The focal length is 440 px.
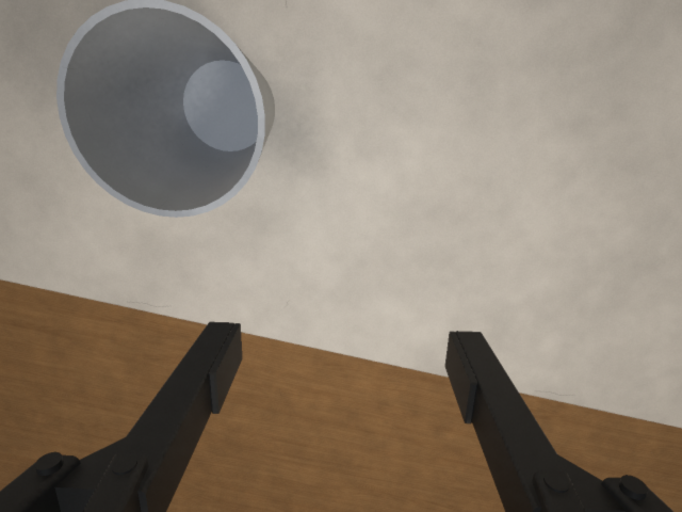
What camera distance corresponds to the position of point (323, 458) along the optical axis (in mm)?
1283

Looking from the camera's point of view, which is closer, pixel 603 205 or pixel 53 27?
pixel 53 27

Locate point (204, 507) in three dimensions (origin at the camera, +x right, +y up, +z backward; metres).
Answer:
(-0.427, -0.785, -1.366)

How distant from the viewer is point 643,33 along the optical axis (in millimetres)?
259

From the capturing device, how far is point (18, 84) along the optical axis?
27.7 cm

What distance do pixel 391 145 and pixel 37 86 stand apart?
22.9 cm

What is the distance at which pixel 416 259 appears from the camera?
0.314 m

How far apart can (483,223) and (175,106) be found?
0.215 m

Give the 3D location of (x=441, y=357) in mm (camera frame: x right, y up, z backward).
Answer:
(80, -80, -343)

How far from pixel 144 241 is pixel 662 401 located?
1.394 feet

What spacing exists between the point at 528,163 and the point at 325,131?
0.444 feet

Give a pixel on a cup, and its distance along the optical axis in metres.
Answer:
[162, 108], 0.253 metres

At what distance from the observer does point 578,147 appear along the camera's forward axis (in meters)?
0.283

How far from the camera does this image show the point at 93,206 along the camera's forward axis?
1.001ft

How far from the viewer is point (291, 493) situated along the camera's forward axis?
4.384 ft

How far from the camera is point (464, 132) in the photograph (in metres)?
0.281
